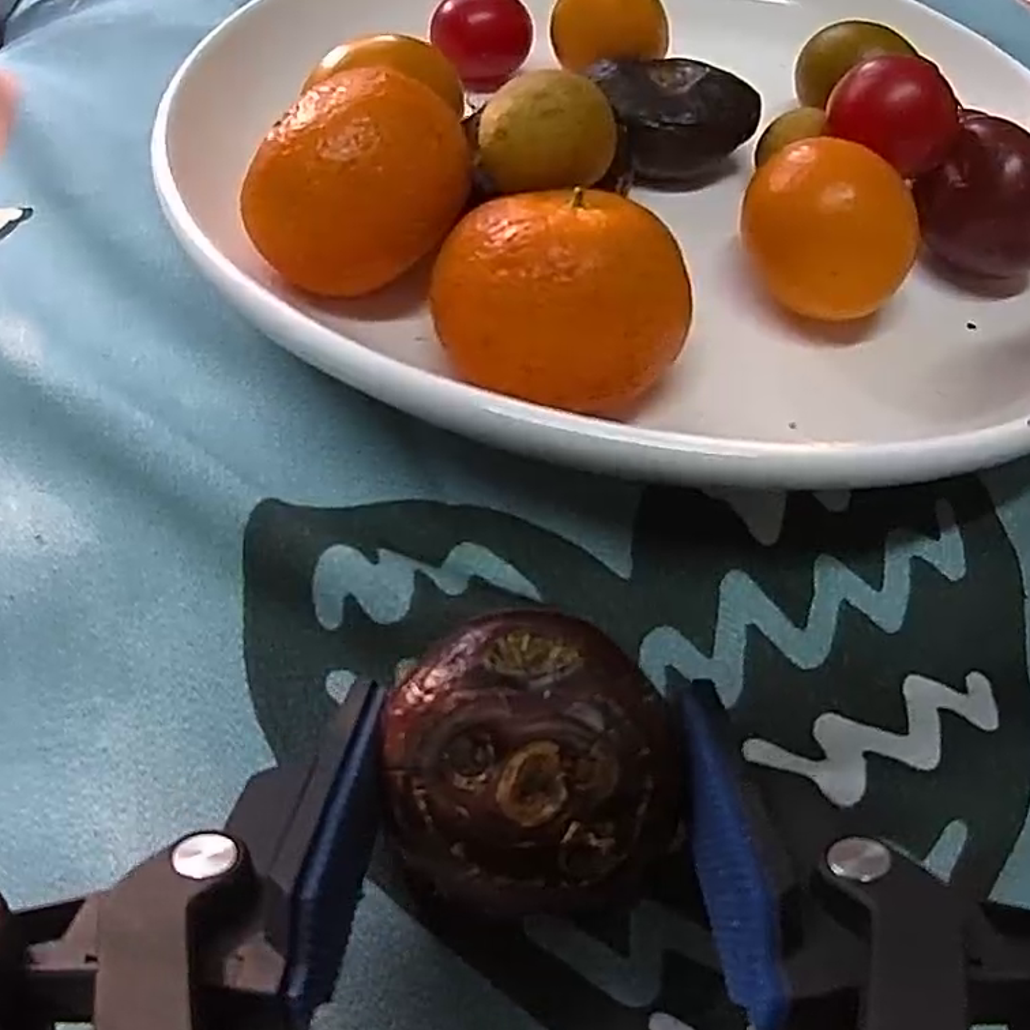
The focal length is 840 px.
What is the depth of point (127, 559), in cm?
14.1
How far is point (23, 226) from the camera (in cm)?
20.2
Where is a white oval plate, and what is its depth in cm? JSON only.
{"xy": [955, 380], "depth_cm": 16.2}
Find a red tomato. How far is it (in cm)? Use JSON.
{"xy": [895, 109], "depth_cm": 15.7}
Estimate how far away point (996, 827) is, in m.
0.113
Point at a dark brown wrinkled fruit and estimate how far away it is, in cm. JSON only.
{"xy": [532, 774], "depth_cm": 10.1}
